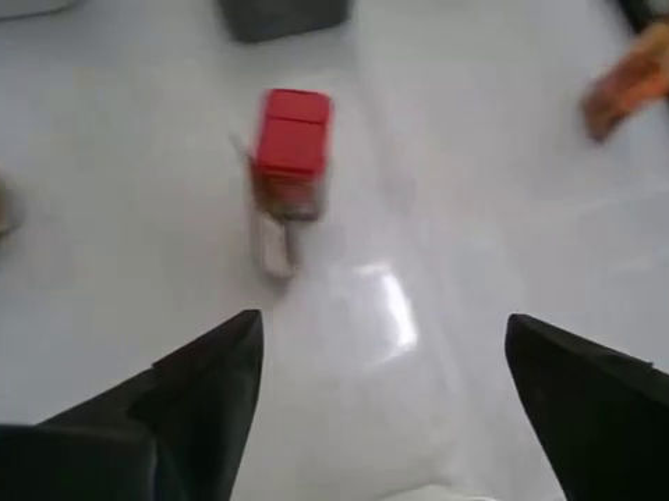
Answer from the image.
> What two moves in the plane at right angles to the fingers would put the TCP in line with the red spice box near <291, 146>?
left by 4.6 centimeters, up by 1.8 centimeters
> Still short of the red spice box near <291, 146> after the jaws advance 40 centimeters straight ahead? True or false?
false
